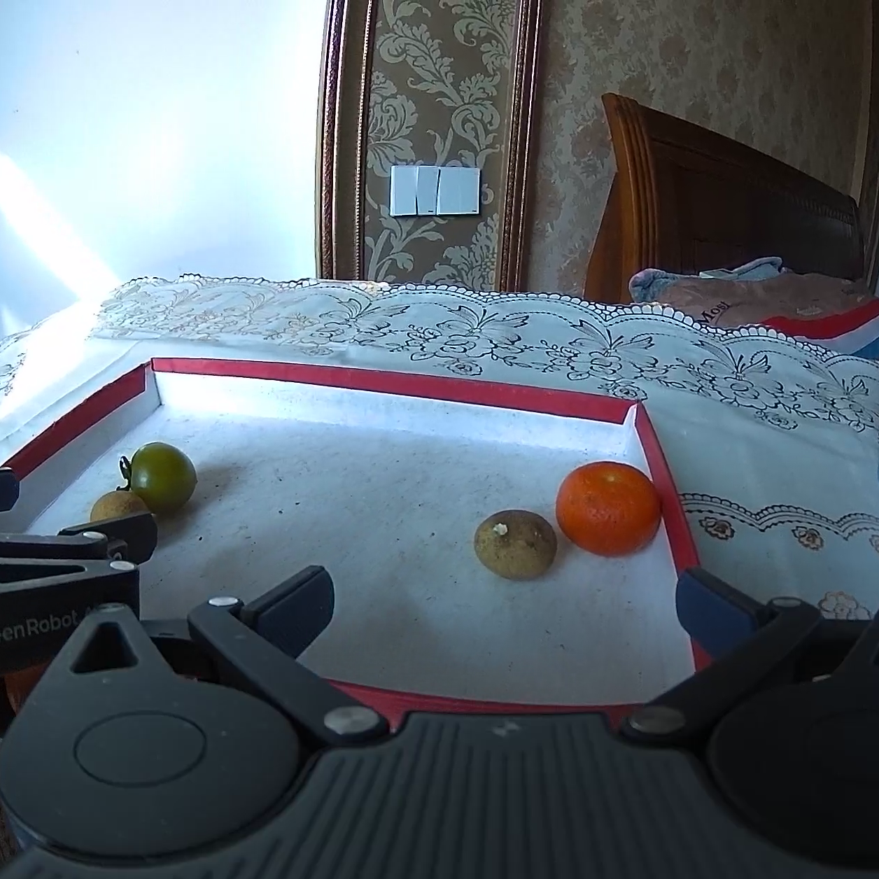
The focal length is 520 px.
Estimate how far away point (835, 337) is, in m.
1.100
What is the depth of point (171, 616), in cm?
16.4
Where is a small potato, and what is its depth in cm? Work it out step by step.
Pixel: (514, 544)
Endpoints: (474, 544), (556, 544)
Apparent size = 556 − 474 = 82 px
Real size ≈ 3.1 cm
Depth = focal length × real size / apparent size = 520 × 3.1 / 82 = 19.7 cm
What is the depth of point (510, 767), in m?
0.049
